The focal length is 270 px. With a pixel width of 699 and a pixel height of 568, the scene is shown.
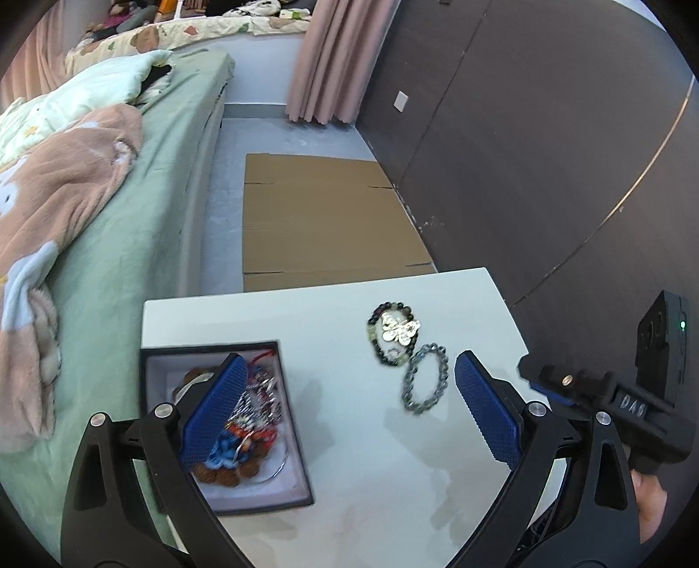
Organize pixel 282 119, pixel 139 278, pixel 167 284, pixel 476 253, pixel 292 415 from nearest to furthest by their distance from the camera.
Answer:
1. pixel 292 415
2. pixel 139 278
3. pixel 167 284
4. pixel 476 253
5. pixel 282 119

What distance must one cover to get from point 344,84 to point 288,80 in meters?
0.33

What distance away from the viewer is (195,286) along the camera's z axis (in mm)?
531

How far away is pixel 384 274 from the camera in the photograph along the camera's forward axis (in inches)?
36.61

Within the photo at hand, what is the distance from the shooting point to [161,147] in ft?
1.18

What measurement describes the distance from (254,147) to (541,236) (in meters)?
1.28

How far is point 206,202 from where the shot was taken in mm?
893

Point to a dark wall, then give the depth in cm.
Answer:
(546,153), 52.0 cm

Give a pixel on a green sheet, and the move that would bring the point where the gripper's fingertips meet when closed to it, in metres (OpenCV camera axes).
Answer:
(131,245), offset (-0.268, -0.078, 0.116)

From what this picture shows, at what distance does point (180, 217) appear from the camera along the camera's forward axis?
408mm

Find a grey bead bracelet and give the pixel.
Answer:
(426, 378)

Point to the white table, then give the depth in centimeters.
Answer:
(358, 459), 19.6 centimeters

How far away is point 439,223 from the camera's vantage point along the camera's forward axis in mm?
977

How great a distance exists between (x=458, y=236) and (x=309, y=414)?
84.8cm

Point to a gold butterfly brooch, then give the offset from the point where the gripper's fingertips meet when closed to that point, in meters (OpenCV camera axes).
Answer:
(400, 330), offset (0.053, 0.018, 0.147)

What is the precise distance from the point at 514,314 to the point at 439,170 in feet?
1.98

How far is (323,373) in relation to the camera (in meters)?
0.23

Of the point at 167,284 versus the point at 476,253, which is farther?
the point at 476,253

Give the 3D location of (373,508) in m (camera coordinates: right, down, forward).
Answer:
(0.020, 0.198, 0.170)

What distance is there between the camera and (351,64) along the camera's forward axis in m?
1.14

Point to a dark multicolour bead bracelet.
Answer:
[379, 352]

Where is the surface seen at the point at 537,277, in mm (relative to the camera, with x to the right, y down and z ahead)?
(512, -9, 610)

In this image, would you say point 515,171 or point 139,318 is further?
point 515,171
